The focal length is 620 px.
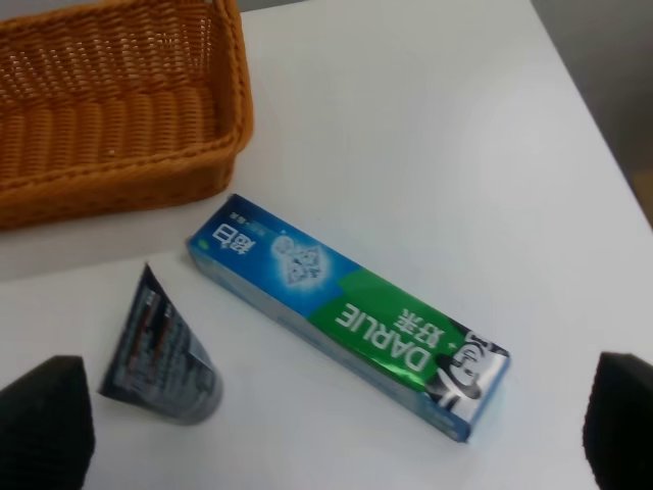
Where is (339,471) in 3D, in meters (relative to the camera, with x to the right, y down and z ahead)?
(0.006, 0.147, 0.409)

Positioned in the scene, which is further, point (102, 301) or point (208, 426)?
point (102, 301)

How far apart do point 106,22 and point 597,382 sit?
1.729 feet

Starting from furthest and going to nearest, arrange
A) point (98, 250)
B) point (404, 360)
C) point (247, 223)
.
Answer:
1. point (98, 250)
2. point (247, 223)
3. point (404, 360)

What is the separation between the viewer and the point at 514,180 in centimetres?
51.9

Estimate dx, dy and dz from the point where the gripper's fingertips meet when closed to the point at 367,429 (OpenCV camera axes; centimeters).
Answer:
(2.3, 9.4, 30.1)

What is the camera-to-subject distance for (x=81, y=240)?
512mm

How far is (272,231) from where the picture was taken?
0.455 meters

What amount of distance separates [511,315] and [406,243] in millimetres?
97

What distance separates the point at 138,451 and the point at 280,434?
0.096 meters

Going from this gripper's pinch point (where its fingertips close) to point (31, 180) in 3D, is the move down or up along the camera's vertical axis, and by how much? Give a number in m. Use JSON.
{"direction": "up", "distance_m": 0.075}

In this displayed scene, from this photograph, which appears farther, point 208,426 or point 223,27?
point 223,27

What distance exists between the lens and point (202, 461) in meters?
0.417

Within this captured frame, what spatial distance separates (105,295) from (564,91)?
43.2 cm

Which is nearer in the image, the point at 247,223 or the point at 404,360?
the point at 404,360

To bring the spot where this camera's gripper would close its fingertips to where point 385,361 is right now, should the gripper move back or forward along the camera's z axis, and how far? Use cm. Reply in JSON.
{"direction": "forward", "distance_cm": 27.8}

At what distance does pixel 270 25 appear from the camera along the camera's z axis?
0.632 meters

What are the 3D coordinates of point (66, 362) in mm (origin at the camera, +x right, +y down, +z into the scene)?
(-47, 21, 111)

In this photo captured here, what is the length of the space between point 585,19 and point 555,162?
0.385 metres

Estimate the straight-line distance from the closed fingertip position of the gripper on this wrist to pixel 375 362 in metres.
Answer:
0.285

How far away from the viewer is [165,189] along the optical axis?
1.599 feet

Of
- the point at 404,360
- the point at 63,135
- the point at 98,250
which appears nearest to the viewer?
the point at 404,360

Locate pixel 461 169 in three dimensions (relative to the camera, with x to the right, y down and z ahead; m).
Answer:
(0.111, -0.064, 0.527)

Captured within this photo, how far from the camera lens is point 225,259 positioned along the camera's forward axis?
44.5 cm

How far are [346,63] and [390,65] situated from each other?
0.042 m

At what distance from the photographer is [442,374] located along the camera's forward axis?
392 mm

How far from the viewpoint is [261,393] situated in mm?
438
